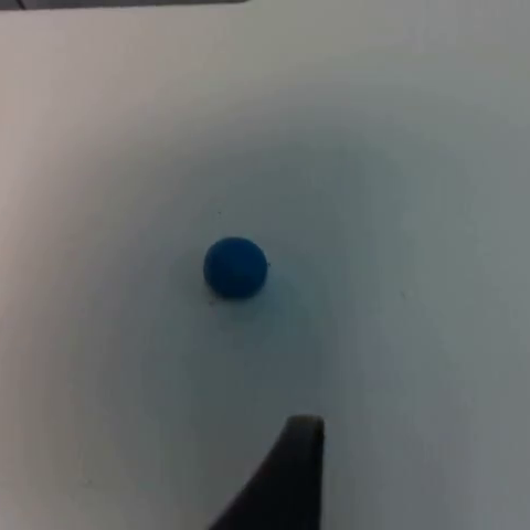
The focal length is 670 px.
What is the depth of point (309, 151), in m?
0.538
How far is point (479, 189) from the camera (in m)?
0.518
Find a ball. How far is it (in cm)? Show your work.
Location: (235, 268)
Opposite edges: (203, 268), (267, 268)
Size in the image = 267 - 203 = 64 px
True size: about 4.3 cm
Depth = focal length * true size / size in the image = 670 * 4.3 / 64 = 45.0 cm
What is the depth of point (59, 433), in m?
0.437
